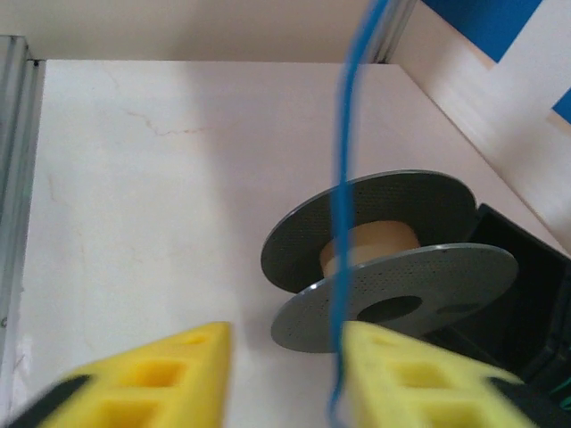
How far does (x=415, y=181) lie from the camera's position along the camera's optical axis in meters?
0.258

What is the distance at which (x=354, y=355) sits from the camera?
0.082 meters

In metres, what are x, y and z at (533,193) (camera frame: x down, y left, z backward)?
(-0.033, -0.407, -0.567)

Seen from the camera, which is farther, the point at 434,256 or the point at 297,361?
the point at 297,361

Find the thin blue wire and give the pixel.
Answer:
(342, 223)

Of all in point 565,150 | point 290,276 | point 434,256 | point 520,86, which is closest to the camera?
point 434,256

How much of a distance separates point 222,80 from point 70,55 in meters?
0.285

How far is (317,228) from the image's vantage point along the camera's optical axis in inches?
11.27

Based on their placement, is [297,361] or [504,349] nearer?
[297,361]

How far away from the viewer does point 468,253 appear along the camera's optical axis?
0.723ft

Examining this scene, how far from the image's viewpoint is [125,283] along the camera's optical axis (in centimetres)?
36.3

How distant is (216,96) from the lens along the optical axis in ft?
1.944

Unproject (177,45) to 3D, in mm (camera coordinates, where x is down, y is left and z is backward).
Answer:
(-329, 208, -681)

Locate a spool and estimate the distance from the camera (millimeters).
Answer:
(393, 259), 206 millimeters

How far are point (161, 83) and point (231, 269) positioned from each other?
0.371 meters

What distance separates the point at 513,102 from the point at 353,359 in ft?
2.139

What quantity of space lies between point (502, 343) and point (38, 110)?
0.675 meters

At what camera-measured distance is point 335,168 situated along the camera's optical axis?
53.9 cm

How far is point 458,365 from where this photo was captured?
0.068 m
